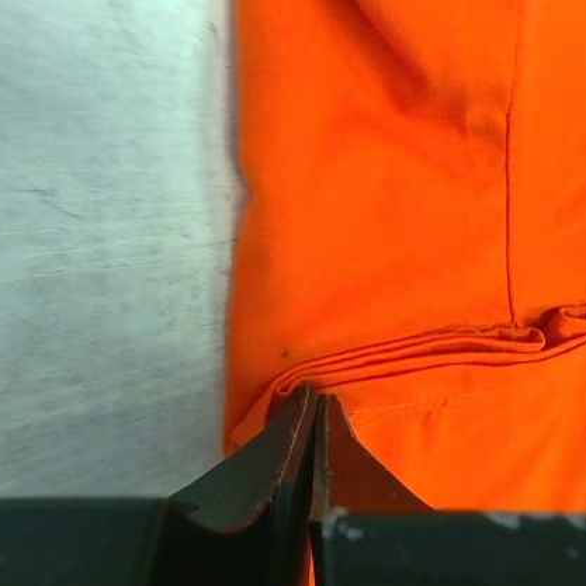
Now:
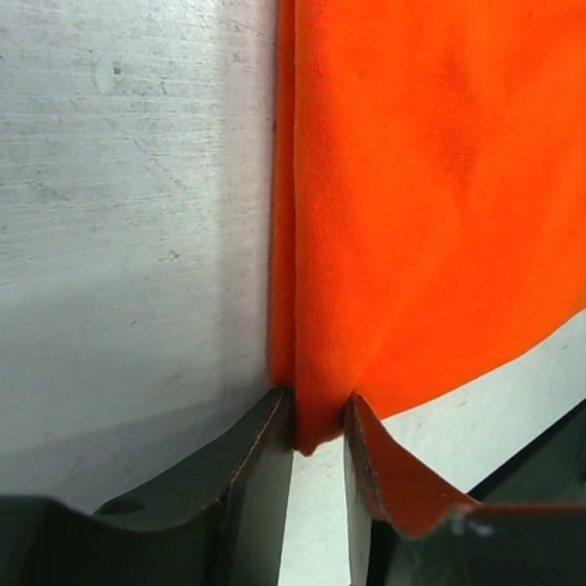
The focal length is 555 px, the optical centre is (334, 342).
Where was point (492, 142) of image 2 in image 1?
hidden
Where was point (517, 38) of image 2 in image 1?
hidden
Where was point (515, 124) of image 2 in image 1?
hidden
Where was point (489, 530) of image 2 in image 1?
on the gripper
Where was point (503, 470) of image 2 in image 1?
out of view
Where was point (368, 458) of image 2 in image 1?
on the gripper
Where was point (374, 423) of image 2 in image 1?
on the gripper
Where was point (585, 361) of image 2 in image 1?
out of view
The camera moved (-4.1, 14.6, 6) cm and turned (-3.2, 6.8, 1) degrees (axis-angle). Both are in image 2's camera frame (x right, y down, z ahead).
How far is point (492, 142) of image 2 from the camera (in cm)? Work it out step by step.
Same point in image 1: hidden, so can't triangulate
Depth ≈ 16.8 cm
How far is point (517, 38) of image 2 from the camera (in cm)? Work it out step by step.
Same point in image 1: hidden, so can't triangulate
Depth ≈ 16.0 cm
